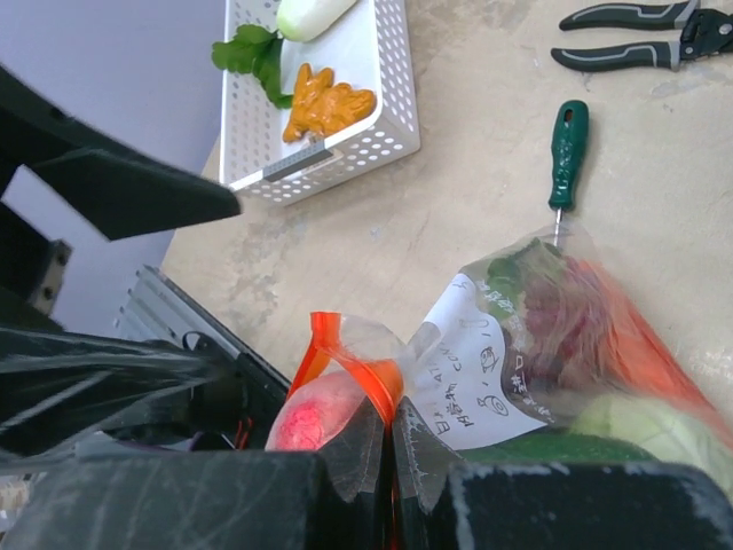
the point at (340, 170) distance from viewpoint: 504 millimeters
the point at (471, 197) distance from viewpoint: 445 millimeters
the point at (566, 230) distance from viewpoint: 385 millimeters
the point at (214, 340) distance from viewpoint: 601 millimeters
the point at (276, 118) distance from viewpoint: 626 millimeters
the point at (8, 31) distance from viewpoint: 542 millimeters
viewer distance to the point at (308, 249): 556 millimeters
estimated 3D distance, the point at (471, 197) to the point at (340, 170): 138 millimeters
